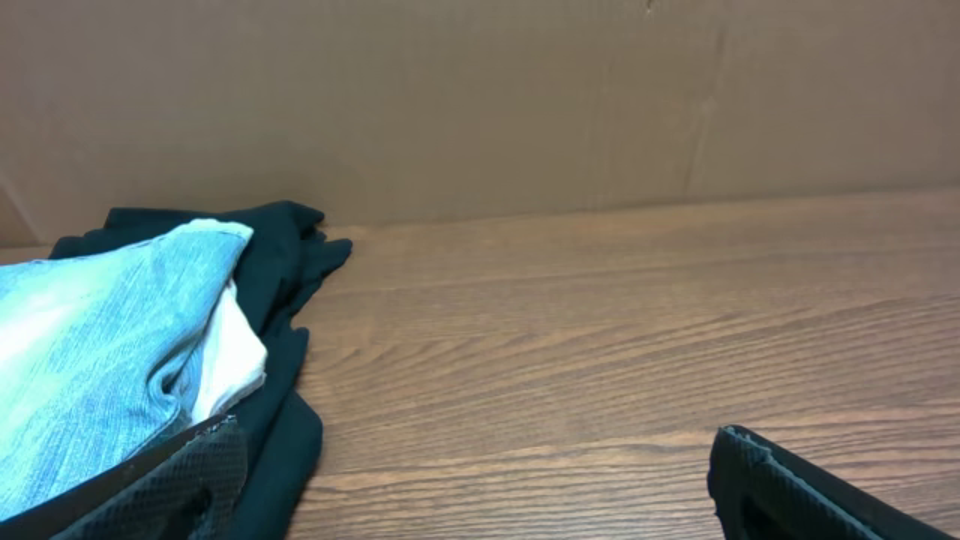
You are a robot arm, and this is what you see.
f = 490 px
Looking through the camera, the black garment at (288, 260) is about forty-five centimetres away.
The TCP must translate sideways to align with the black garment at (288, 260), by eighteen centimetres to the left.
